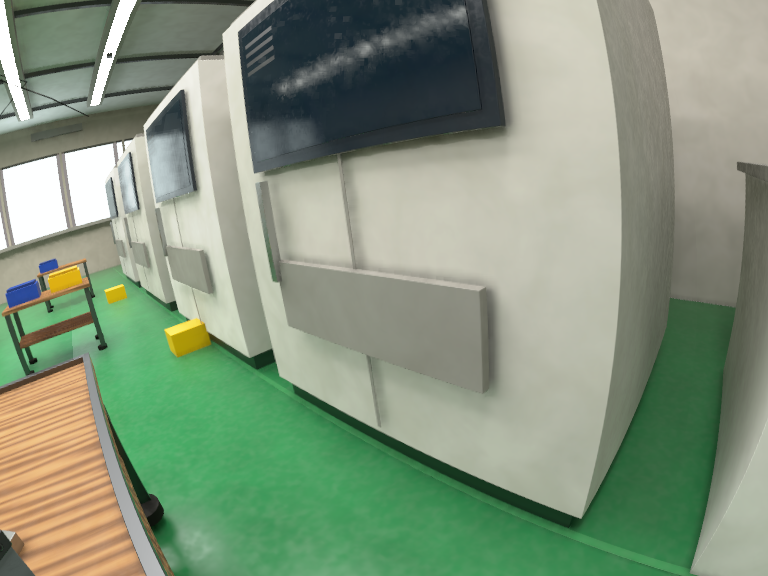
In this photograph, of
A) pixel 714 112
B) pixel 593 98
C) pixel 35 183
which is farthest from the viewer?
pixel 35 183

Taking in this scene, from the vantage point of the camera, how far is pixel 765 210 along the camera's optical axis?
0.99 meters

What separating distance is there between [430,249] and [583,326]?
1.783ft

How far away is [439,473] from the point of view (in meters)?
1.66

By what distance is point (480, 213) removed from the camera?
3.638 ft

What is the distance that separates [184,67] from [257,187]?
9143 millimetres

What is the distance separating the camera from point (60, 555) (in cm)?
41.6

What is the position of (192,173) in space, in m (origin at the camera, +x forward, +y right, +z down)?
(2.589, -1.390, -0.831)

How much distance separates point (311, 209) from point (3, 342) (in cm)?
649.1

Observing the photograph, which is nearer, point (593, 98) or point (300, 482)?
point (593, 98)

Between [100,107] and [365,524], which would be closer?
[365,524]

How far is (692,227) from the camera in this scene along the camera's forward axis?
2789 mm

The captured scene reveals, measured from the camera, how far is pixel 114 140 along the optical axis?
32.143 ft

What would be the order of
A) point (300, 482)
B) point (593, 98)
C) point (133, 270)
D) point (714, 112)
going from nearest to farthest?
point (593, 98)
point (300, 482)
point (714, 112)
point (133, 270)

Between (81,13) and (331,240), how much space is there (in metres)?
6.49

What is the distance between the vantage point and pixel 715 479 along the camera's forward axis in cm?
110.0

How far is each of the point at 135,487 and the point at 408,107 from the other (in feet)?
6.09

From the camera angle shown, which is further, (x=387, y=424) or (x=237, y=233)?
(x=237, y=233)

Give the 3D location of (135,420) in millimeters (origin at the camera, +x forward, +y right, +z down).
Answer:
(2282, -1716, 915)

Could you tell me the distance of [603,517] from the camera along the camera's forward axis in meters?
1.22

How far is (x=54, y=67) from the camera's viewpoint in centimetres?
519.9

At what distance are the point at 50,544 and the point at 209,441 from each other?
1.73 m

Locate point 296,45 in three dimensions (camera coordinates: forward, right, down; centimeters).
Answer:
(137.6, -35.2, -97.6)
